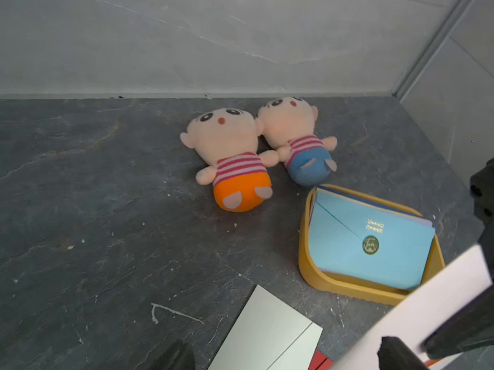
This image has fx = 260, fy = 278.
ok so the mustard storage box at [345, 285] and the light blue envelope at [369, 243], which one is further away from the camera in this shot
1. the light blue envelope
2. the mustard storage box
Answer: 1.
How far apart are the mustard storage box at [345, 285] and the light blue envelope at [369, 243] in real space, point to point?
1. 0.094 m
2. 0.056 m
Answer: 1.
Let me know whether the light blue envelope at [369, 243] exceeds 0.28 m in width.
1. No
2. Yes
Answer: 1.
